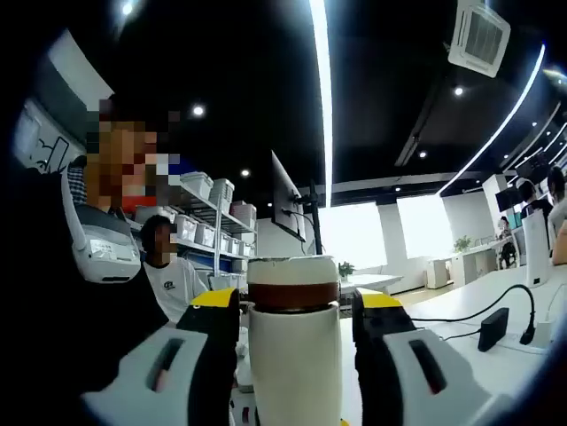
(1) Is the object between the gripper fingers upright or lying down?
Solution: It is standing upright.
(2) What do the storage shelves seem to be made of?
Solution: Metal
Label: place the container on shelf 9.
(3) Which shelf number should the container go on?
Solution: It should go on shelf 9.
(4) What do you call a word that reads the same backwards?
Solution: A palindrome
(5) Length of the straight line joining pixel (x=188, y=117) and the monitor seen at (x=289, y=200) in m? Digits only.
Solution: 2.37
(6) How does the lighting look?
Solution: The windows and ceiling lights are very bright against a dark ceiling.
